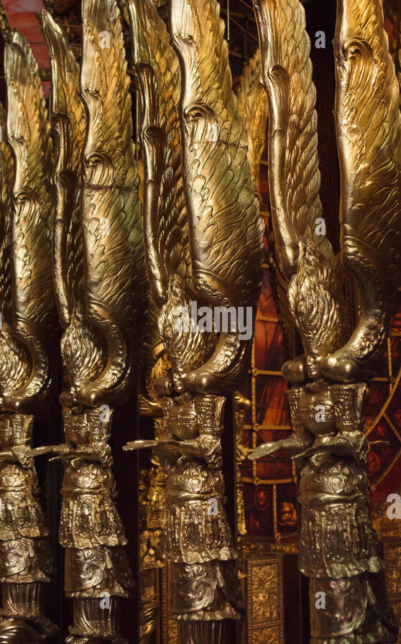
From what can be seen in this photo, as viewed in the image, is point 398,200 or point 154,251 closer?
point 398,200

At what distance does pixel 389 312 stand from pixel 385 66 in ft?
2.91

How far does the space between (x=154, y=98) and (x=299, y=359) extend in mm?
1569

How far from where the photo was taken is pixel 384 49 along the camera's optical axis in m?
3.38

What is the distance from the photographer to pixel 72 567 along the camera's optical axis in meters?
4.34

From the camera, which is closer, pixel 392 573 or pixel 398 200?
pixel 398 200

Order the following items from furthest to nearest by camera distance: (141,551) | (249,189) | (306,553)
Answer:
(141,551), (249,189), (306,553)

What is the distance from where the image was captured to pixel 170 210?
4.30 meters

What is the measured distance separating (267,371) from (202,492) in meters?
1.36

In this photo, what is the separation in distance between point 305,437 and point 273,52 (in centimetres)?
150

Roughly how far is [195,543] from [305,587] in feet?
1.87

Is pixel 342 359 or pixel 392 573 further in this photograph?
pixel 392 573

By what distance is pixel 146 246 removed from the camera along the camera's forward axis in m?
4.20

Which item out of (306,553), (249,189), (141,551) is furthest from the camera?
(141,551)

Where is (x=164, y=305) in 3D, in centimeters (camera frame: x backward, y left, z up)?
(-408, 16, 7)

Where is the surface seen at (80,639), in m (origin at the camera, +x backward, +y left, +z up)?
(-4.30, 0.56, -1.48)

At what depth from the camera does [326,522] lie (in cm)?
326

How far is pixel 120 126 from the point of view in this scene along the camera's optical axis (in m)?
4.62

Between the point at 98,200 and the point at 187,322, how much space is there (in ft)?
2.93

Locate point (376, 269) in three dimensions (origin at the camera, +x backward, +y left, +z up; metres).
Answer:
(-3.34, -0.63, 0.19)

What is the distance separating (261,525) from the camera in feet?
15.6

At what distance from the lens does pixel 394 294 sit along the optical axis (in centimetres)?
341

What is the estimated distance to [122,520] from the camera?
461 cm
